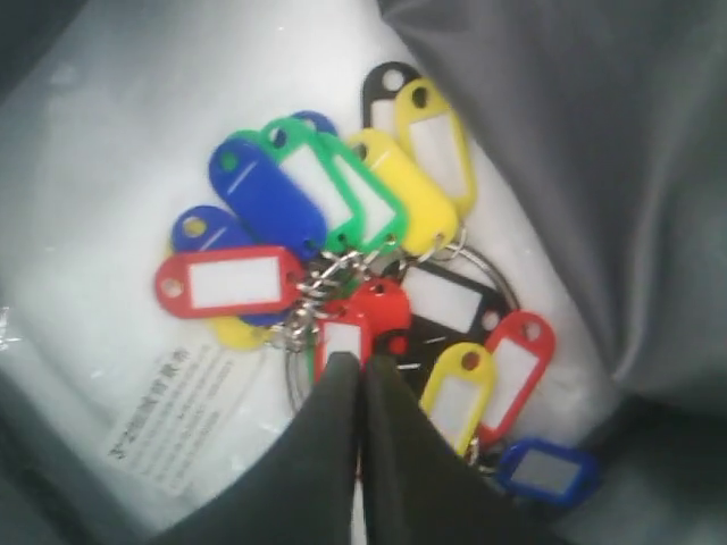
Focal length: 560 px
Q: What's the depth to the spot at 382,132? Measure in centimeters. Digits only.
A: 20
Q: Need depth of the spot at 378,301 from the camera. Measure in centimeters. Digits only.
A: 20
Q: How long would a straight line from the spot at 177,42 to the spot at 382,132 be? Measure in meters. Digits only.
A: 0.08
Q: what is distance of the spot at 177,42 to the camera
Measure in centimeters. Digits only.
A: 20
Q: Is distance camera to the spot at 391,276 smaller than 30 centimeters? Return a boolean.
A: True
